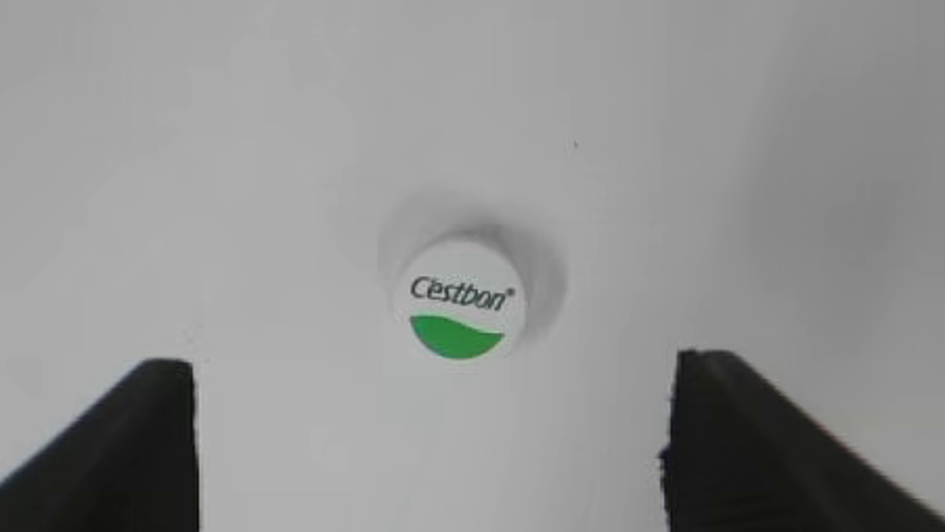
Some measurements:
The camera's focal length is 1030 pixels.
What left-right shift would put the TCP in line with the white cap near 459,304?
From here, 0.6 centimetres to the right.
How far in front of the tool tip does the white cap near 459,304 sit along the gripper's axis, ignoring sideways offset?
The white cap near 459,304 is 9.3 centimetres ahead.
